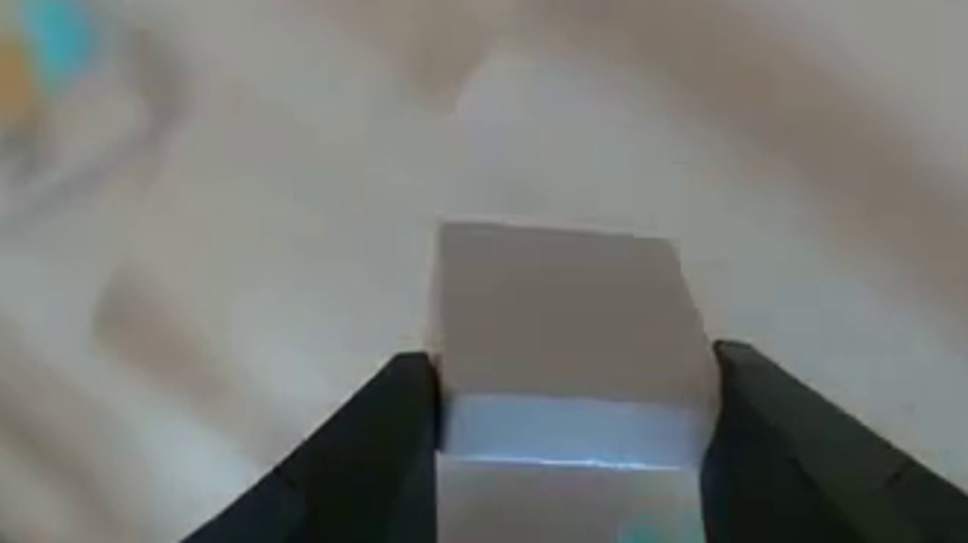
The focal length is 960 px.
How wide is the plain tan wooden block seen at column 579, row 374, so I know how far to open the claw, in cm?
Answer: 3.0 cm.
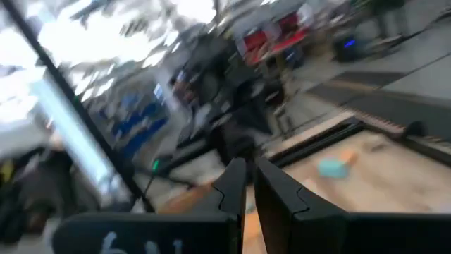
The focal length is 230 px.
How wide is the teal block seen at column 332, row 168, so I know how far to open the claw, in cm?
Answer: 7.0 cm.
